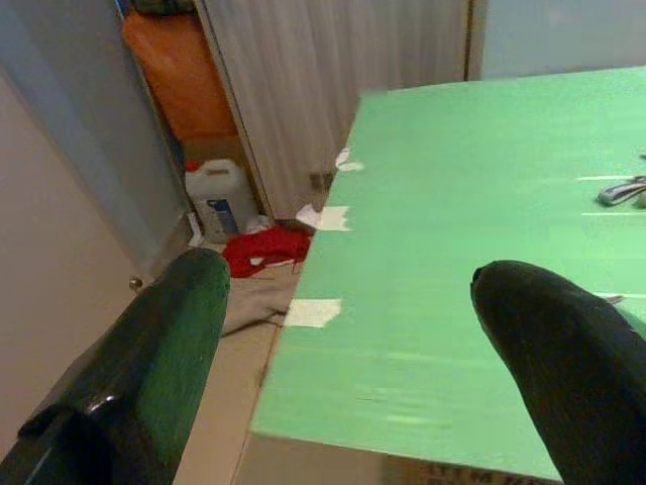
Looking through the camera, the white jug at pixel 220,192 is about 112.5 centimeters away.
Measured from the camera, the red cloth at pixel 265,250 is 114.0 centimeters away.
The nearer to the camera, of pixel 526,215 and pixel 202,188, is pixel 526,215.
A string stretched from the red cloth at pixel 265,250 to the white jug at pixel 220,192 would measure 19.8 centimeters.
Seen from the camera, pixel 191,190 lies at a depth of 114.2 centimeters.
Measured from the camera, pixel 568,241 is 37.5 centimeters away.
